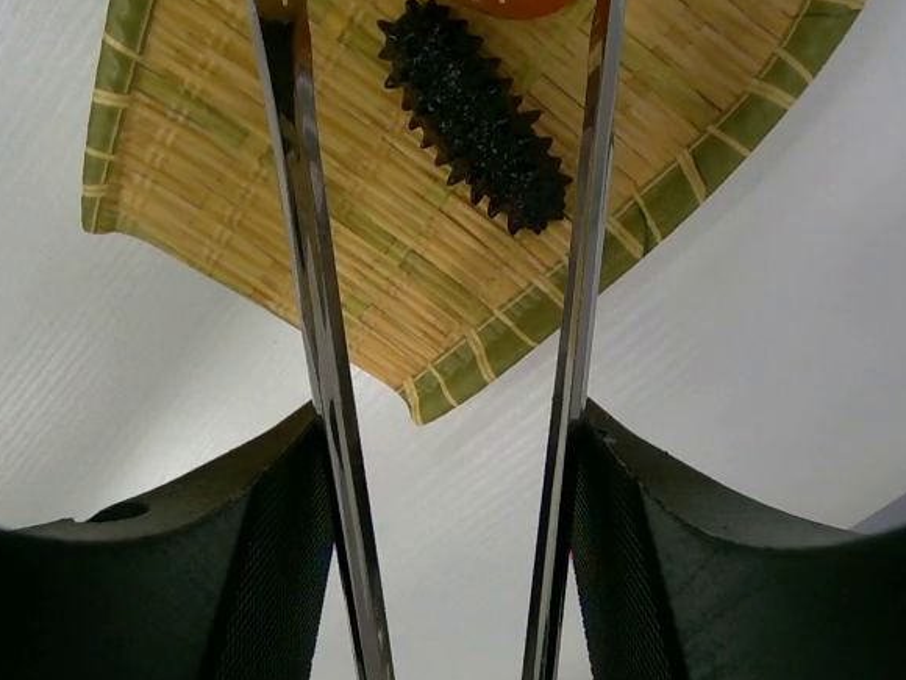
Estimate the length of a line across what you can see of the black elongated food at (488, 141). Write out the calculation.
Actual span ~ 6.9 cm
Opposite edges: (395, 22), (550, 219)
Apparent span = sqrt((550 - 395)**2 + (219 - 22)**2) = 251 px
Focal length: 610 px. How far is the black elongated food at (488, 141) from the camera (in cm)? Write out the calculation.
Depth = focal length * actual span / apparent span = 610 * 6.9 / 251 = 16.8 cm
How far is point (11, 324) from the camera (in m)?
0.229
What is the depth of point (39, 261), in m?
0.218
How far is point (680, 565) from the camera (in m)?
0.068
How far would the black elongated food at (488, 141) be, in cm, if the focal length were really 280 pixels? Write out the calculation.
Depth = focal length * actual span / apparent span = 280 * 6.9 / 251 = 7.7 cm
